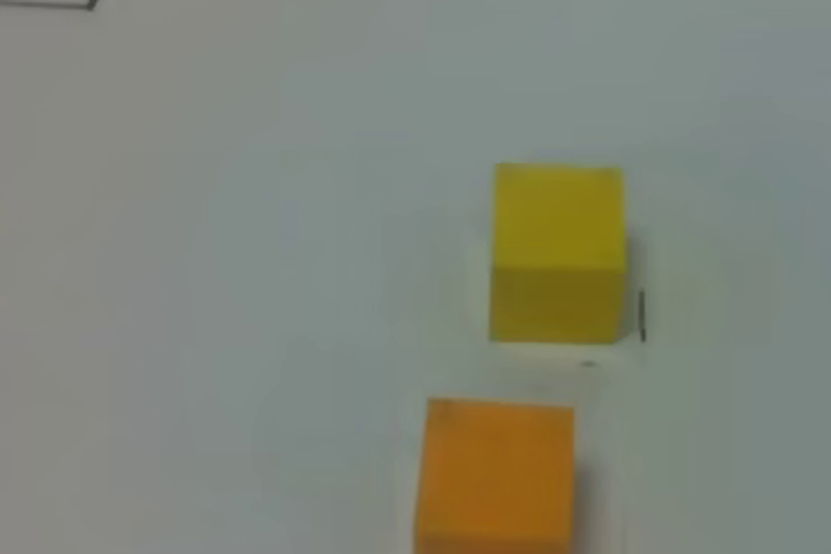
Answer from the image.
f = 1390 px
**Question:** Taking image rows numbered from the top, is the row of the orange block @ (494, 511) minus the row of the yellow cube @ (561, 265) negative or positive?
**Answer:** Positive

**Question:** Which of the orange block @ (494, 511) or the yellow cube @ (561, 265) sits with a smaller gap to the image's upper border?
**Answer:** The yellow cube

